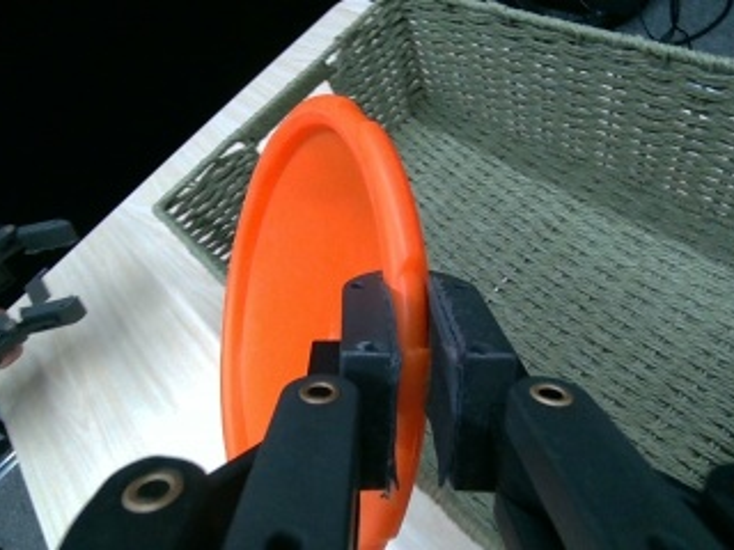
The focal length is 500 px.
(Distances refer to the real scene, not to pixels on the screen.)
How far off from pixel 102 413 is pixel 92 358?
6.4 cm

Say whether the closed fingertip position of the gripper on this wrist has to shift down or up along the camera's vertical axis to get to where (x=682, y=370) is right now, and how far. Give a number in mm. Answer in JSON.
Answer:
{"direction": "down", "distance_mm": 50}

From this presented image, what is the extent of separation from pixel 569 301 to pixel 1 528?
5.125 feet

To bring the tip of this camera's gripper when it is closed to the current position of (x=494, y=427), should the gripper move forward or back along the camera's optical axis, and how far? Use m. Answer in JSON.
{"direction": "back", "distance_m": 0.038}

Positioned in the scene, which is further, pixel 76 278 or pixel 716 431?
pixel 76 278

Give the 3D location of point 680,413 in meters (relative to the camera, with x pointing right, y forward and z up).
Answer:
(0.181, 0.290, -0.080)

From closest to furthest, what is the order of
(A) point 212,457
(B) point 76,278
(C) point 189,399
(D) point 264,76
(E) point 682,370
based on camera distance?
(E) point 682,370 < (A) point 212,457 < (C) point 189,399 < (B) point 76,278 < (D) point 264,76

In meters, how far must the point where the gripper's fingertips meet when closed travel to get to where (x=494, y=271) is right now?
0.275

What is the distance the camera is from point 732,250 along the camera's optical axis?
1.061 ft

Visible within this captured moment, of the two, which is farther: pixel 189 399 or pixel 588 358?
pixel 189 399

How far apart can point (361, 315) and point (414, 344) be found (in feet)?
0.040

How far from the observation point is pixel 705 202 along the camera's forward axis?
334 mm

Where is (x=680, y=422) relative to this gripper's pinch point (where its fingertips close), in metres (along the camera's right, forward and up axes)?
(0.173, 0.175, -0.078)

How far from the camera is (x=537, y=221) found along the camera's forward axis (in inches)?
14.99

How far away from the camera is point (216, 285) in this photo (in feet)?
1.528

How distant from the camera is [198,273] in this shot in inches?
18.98

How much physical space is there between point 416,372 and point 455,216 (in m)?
0.330

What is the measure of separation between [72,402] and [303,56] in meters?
0.457

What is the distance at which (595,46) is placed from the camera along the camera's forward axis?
0.304 metres

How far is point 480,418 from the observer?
74 mm

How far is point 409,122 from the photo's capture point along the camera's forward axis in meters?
0.475

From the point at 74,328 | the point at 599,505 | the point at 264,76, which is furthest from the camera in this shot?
the point at 264,76

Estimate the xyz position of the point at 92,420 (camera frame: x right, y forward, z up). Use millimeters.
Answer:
(-245, 437, -130)

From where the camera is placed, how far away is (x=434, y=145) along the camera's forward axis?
452mm

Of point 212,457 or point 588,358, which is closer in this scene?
point 588,358

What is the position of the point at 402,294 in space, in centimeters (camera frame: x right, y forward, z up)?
(0.7, 9.5, -0.4)
